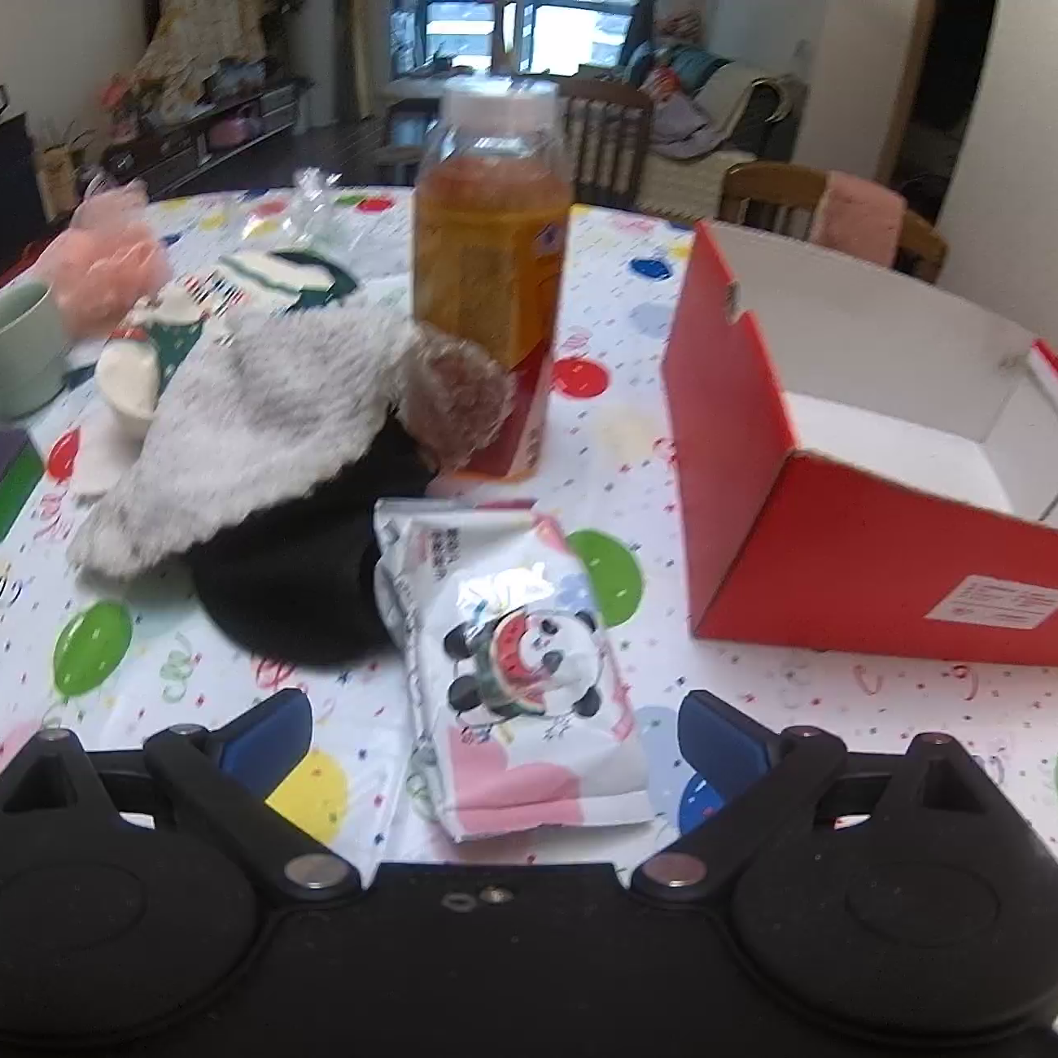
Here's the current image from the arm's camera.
**Can you estimate how wide the snack packet near (526, 732) actually is in centimetres? Round it. Just the number.**
7

**Guess how far the grey knit cloth near (264, 413) is from the lens. Give it in centimetres. Round it. Just the number.**
25

**Estimate the distance between the camera and the red box near (893, 487). Give it in centimetres. Round it. Just the number.**
16

